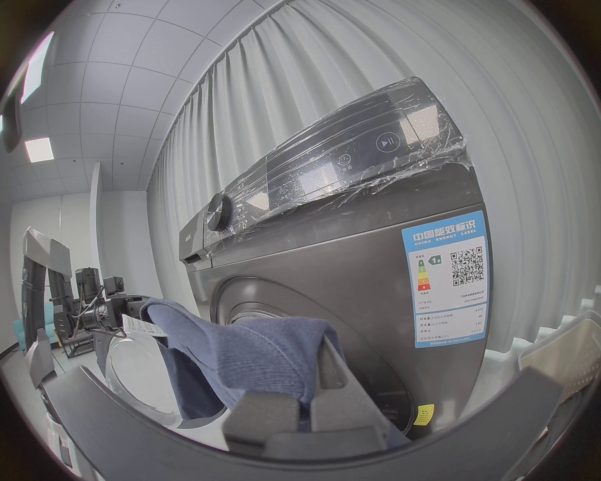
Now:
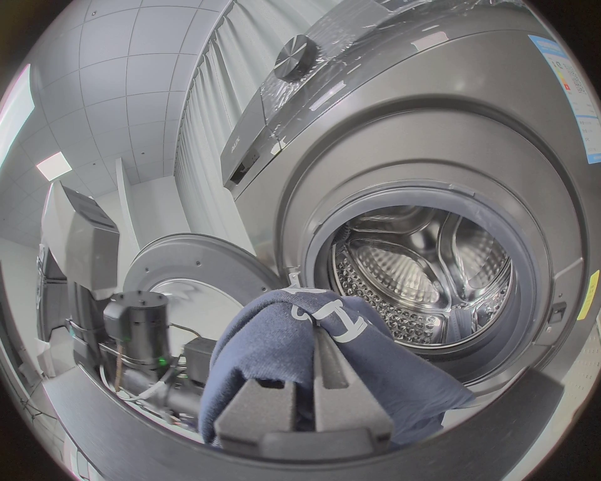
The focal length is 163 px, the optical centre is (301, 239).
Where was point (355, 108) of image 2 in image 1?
[246, 270]
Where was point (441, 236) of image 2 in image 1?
hidden
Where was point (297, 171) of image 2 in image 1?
[221, 284]
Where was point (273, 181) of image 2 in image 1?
[209, 281]
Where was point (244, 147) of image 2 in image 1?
[192, 248]
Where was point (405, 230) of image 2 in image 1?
hidden
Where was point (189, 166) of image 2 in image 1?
[162, 191]
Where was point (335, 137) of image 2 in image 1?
[239, 278]
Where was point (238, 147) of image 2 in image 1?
[189, 243]
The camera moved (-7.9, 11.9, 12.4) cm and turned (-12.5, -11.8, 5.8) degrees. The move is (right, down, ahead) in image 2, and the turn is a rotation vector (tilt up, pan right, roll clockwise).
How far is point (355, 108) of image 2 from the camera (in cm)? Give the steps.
In image 1: (246, 270)
Lens distortion: too large to triangulate
Estimated depth ≈ 11.9 cm
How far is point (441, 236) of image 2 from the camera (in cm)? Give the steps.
In image 1: hidden, so can't triangulate
Estimated depth ≈ 31.8 cm
